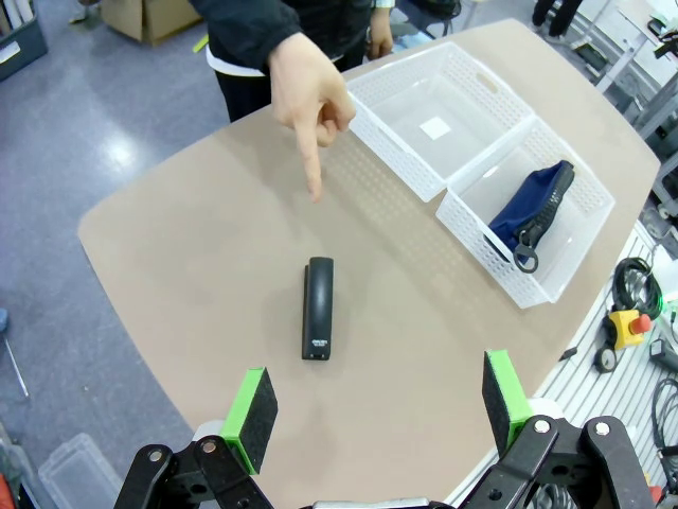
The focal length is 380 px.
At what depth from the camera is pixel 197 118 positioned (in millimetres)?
1671

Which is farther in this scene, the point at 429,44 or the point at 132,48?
the point at 132,48

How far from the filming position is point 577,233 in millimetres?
583

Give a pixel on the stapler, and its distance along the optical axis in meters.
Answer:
[319, 308], 0.422 meters

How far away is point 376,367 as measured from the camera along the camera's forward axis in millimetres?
457

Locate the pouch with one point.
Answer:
[532, 205]

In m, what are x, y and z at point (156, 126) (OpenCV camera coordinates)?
(-0.874, -0.637, 1.617)

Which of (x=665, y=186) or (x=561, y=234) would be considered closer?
(x=561, y=234)

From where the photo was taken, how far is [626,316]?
0.65m

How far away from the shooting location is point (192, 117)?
5.474 ft

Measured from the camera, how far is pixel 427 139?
0.61 metres

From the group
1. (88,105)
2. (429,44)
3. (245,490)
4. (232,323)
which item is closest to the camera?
(245,490)

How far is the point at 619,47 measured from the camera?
2.43m

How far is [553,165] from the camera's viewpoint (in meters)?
0.62

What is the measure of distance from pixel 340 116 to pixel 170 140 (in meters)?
1.47

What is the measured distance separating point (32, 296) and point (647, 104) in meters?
3.79

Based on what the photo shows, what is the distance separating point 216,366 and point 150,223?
213mm

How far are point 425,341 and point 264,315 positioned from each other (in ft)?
0.68

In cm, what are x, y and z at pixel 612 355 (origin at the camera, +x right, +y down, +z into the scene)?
(57.8, 20.1, 65.0)
